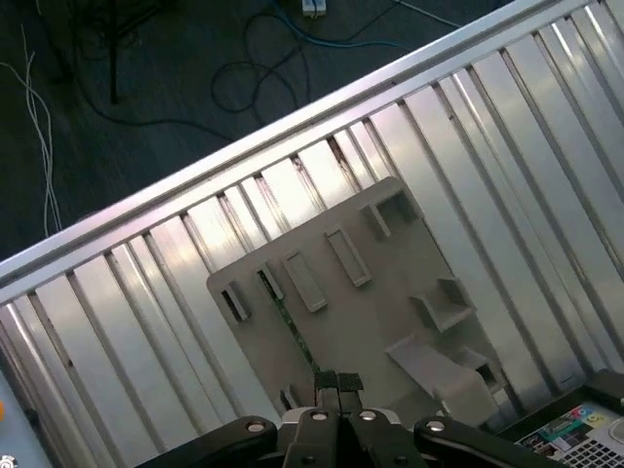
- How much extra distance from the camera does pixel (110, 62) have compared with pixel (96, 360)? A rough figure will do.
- about 32 in
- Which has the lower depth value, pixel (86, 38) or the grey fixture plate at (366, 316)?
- the grey fixture plate at (366, 316)
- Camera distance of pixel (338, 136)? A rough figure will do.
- about 15 in
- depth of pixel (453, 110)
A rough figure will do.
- about 15 in
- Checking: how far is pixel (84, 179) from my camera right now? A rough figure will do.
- about 46 in
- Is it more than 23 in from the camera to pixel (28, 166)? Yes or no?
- yes
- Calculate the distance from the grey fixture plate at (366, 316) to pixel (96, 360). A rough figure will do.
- about 10 in
